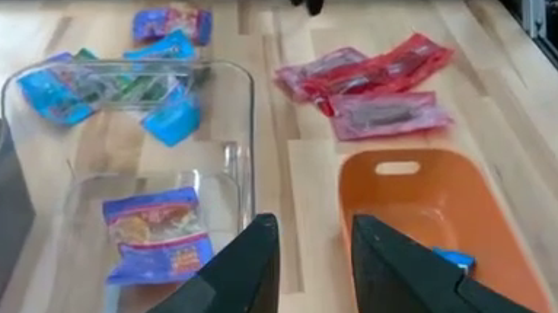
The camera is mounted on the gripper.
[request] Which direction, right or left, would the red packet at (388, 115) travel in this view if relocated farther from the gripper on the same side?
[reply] Right.
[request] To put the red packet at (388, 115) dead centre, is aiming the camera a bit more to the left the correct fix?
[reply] No.
